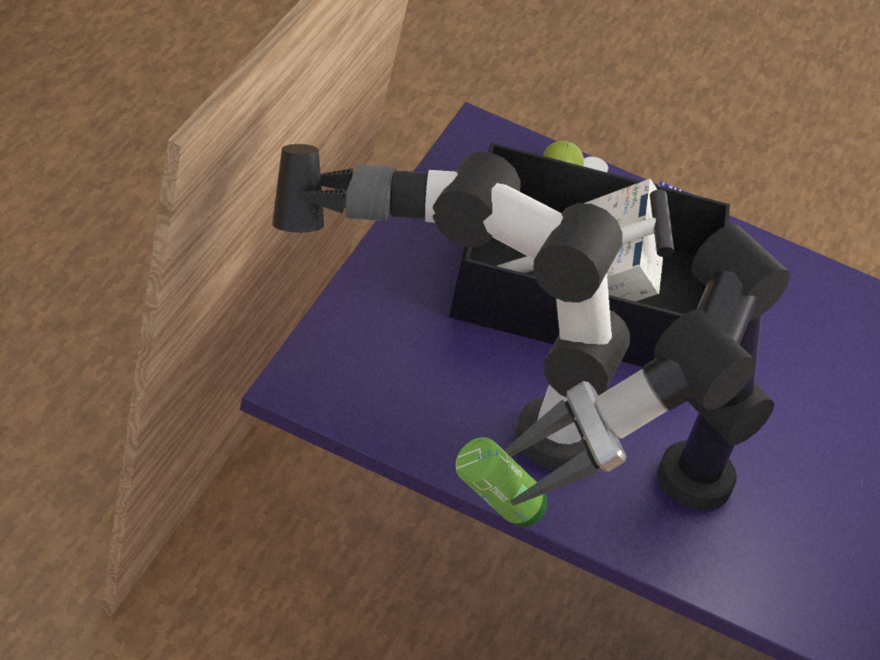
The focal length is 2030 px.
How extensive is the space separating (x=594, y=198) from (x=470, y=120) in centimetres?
31.4

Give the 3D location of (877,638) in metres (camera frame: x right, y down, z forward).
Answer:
(0.612, 0.431, 2.836)

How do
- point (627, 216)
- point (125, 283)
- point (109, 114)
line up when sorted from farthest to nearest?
point (109, 114) > point (125, 283) > point (627, 216)

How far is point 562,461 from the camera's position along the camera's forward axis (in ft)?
9.587

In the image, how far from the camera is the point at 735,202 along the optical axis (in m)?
4.494

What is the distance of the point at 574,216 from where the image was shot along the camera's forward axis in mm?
2745

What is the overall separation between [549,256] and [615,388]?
25.4cm

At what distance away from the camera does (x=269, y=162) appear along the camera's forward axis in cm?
308.9

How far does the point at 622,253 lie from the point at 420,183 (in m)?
0.427

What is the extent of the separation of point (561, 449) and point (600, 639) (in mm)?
709

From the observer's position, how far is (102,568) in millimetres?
3416

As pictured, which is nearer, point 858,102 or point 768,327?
point 768,327

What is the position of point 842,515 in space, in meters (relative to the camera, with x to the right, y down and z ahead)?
(0.595, 0.274, 2.995)

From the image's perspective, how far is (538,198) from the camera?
3323 mm

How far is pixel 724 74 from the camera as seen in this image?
484.5cm

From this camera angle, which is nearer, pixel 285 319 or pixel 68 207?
pixel 285 319

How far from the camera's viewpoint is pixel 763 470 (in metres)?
3.029

